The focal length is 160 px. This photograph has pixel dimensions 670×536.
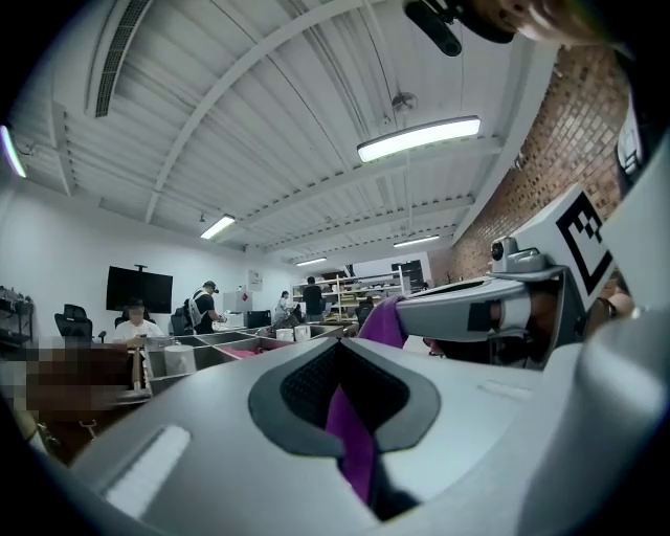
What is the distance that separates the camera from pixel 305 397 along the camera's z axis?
2.70 inches

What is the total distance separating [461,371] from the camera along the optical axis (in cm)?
5.3

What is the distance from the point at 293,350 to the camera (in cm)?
8.5

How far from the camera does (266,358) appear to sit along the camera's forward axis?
0.073 metres

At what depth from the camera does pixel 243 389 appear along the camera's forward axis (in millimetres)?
46

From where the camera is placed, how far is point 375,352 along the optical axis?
8.3 centimetres
